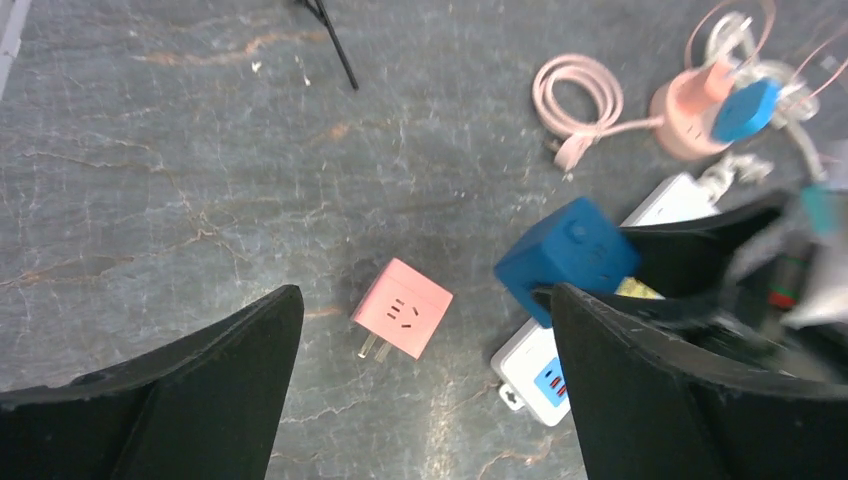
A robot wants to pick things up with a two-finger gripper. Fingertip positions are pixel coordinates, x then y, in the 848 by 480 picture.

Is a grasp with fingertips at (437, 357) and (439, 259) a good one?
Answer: No

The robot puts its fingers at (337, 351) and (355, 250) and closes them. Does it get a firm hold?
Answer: No

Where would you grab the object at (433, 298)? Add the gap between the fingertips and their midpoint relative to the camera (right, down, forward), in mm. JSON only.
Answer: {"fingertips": [[358, 281], [437, 332]], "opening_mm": 81, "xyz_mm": [-27, 56, 369]}

